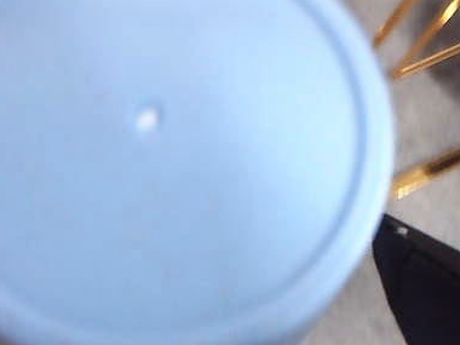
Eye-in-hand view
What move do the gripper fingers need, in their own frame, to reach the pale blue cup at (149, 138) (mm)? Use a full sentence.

I can touch the pale blue cup at (149, 138) with my fingertips by moving 5mm to the left, 46mm up and 52mm back.

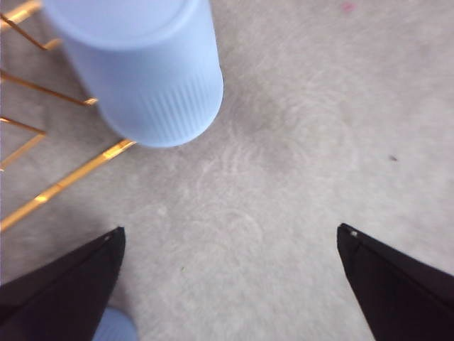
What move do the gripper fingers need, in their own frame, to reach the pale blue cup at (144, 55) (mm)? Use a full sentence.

I can touch the pale blue cup at (144, 55) with my fingertips by moving 31mm to the left, 70mm up and 7mm forward.

